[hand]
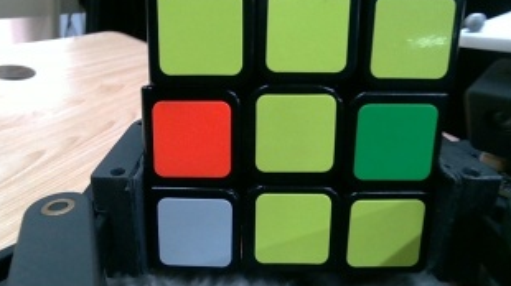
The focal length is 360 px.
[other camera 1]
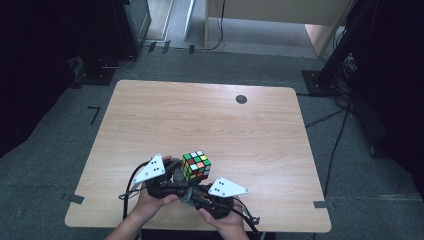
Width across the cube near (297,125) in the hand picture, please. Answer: 1.7 cm
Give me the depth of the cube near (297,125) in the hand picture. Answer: 7.5 cm
